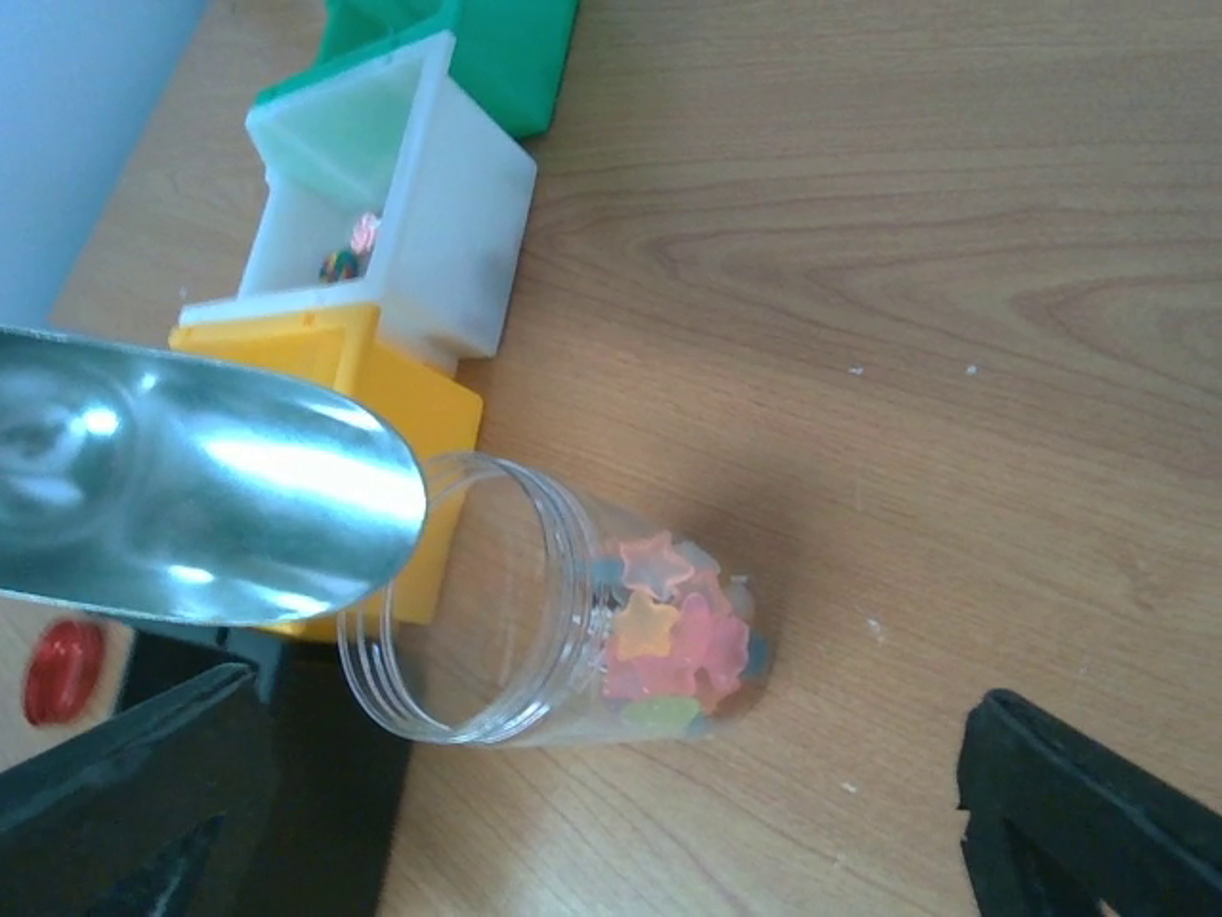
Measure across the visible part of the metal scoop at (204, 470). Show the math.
Real size ≈ 5.8 cm
Opposite edges: (180, 621), (222, 363)
Apparent size = √((222 − 180)² + (621 − 363)²) = 261 px
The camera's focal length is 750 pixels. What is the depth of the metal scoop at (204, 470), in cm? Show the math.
Depth = focal length × real size ÷ apparent size = 750 × 5.8 ÷ 261 = 16.7 cm
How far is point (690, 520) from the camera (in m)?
0.267
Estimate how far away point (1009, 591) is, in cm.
20.9
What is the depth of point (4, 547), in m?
0.162
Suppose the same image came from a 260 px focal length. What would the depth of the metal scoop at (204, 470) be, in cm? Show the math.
Depth = focal length × real size ÷ apparent size = 260 × 5.8 ÷ 261 = 5.8 cm
